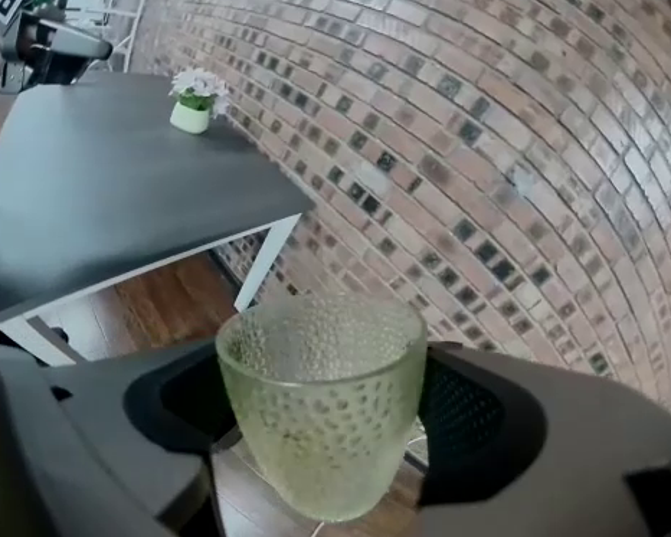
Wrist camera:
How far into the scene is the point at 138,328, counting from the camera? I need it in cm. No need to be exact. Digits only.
78
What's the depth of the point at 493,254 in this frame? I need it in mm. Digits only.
476
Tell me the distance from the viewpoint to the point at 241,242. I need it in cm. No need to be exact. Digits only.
98
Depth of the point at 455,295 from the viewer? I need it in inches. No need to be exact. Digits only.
22
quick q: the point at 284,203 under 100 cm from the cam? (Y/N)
Y
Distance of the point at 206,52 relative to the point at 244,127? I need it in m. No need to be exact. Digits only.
0.52
